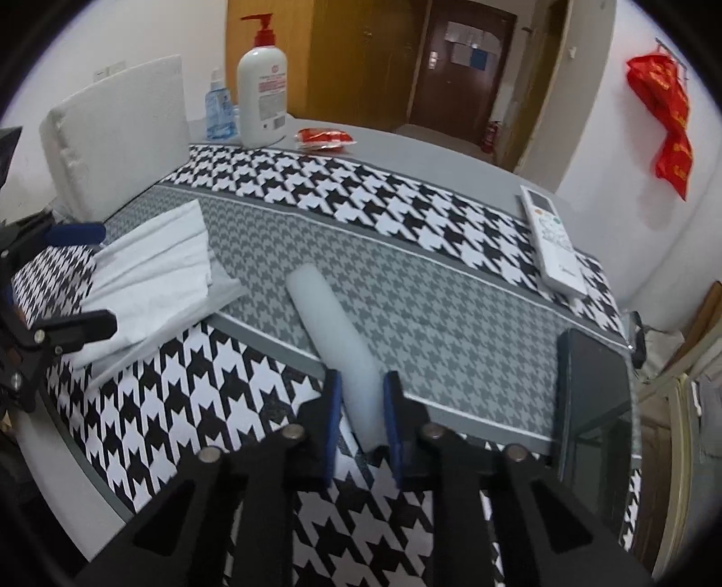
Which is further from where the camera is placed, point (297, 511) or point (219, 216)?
point (219, 216)

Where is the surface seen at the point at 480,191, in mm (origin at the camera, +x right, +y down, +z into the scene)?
(142, -138, 288)

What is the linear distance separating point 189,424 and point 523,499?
13.7 cm

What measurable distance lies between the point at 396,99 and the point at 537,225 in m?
3.035

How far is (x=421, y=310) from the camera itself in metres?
0.166

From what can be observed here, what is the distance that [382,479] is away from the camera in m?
0.105

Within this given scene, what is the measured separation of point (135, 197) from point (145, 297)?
0.201 metres

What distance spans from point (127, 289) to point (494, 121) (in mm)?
3761

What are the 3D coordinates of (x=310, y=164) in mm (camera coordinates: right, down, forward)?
(-58, -162, 279)

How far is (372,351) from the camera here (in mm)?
145

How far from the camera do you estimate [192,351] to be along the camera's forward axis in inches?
5.14

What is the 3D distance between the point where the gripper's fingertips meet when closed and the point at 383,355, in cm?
2.1

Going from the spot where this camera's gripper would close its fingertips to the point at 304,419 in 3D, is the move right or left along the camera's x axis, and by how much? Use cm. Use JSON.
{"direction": "left", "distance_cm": 2.1}

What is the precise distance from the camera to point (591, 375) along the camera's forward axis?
0.132 meters

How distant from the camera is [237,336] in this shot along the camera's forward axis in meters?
0.141

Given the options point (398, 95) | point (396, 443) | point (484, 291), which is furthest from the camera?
point (398, 95)

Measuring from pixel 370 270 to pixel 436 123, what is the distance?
12.354 feet

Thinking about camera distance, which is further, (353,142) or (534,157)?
(534,157)

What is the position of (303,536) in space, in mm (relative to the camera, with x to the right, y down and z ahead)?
(-24, 96, 85)

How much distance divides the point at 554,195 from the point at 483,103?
3.382 meters

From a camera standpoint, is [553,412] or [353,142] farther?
[353,142]

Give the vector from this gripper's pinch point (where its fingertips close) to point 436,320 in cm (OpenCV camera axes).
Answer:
(4.4, -2.9, 3.3)

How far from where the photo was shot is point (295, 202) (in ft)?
0.740

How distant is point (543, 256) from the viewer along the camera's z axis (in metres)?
0.194

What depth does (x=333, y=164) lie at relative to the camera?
28.3 centimetres

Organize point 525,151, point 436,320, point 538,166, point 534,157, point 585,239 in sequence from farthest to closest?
1. point 525,151
2. point 534,157
3. point 538,166
4. point 585,239
5. point 436,320

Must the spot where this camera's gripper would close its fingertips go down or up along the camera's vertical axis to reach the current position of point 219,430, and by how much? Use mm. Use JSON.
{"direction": "down", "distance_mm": 21}
